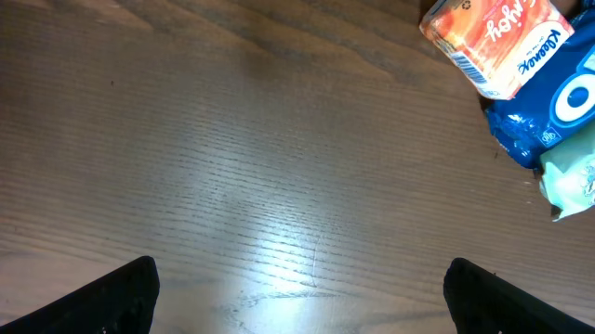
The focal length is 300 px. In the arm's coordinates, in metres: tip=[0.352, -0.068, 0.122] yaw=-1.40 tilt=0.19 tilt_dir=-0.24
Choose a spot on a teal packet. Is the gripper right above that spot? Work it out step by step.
Teal packet: at (567, 185)
Going straight down, the gripper lands at: (284, 162)
Error right in the picture ≈ 0.190 m
Error up in the picture ≈ -0.007 m
Picture right, in the arm's axes = (cos(yaw), sin(yaw)) = (cos(-1.40), sin(-1.40)) = (0.170, -0.985)
Picture up, in the arm's axes = (-sin(yaw), cos(yaw)) = (0.985, 0.170)
Move = error right × picture right + error up × picture up = 0.190 × (0.170, -0.985) + (-0.007) × (0.985, 0.170) = (0.025, -0.188) m
Goal = tip + move = (0.352, -0.068) + (0.025, -0.188) = (0.377, -0.256) m
Length of the move = √(0.025² + (-0.188)²) = 0.190 m
Lined up (within 0.02 m)? 0.190 ≥ 0.02, so no
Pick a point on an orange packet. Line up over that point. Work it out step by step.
Orange packet: at (498, 36)
Going straight down, the gripper lands at: (284, 162)
Error right in the picture ≈ 0.126 m
Error up in the picture ≈ 0.085 m
Picture right, in the arm's axes = (cos(yaw), sin(yaw)) = (cos(-1.40), sin(-1.40)) = (0.170, -0.985)
Picture up, in the arm's axes = (-sin(yaw), cos(yaw)) = (0.985, 0.170)
Move = error right × picture right + error up × picture up = 0.126 × (0.170, -0.985) + 0.085 × (0.985, 0.170) = (0.105, -0.110) m
Goal = tip + move = (0.352, -0.068) + (0.105, -0.110) = (0.457, -0.178) m
Length of the move = √(0.105² + (-0.110)²) = 0.152 m
Lined up before moving (within 0.02 m)? 0.152 ≥ 0.02, so no
